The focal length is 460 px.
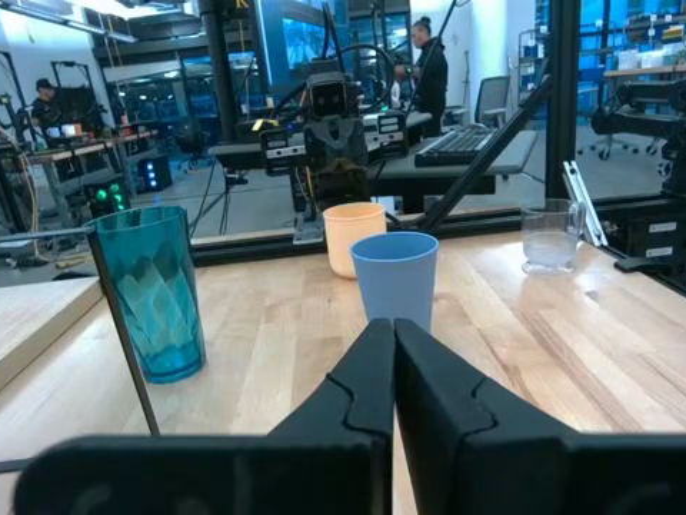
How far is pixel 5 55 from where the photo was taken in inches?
176.05

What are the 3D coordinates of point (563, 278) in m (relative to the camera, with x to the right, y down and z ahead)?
(0.275, 0.026, 0.569)

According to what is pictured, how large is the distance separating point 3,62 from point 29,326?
574.0 cm

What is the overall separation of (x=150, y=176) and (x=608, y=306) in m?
5.64

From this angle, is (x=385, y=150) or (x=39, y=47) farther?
(x=39, y=47)

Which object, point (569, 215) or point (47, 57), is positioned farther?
point (47, 57)

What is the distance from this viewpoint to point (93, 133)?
16.359 ft

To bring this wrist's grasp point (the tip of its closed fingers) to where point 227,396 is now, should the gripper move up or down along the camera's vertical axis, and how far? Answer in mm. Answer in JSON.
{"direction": "down", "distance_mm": 105}

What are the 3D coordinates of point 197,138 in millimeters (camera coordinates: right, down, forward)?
(-1646, -1355, 5279)

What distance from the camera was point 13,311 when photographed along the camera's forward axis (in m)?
0.26

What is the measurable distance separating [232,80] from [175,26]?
467.9 cm

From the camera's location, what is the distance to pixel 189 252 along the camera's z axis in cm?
44.2

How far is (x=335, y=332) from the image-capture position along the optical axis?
50.7 cm

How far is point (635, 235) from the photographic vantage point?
77.0 cm

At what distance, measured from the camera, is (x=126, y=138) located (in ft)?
16.89

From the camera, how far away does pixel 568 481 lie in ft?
0.12

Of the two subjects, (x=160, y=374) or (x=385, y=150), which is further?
(x=385, y=150)

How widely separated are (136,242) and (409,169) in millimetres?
736

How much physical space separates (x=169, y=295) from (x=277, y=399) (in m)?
0.14

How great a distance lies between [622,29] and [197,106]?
4522mm

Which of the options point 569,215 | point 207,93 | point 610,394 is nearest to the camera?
point 610,394

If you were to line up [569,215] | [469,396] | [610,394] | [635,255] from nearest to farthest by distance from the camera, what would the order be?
1. [469,396]
2. [610,394]
3. [569,215]
4. [635,255]

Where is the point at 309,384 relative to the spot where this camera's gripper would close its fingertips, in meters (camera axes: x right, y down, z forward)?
(-0.042, 0.095, 0.310)

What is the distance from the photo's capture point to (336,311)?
21.93 inches

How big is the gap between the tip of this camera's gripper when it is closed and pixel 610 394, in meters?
0.33

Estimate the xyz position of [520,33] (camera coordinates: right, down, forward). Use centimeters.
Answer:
(184.9, -232.4, 476.0)

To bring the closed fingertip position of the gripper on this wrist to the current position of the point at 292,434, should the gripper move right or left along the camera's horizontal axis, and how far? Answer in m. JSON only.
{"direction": "left", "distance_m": 0.018}
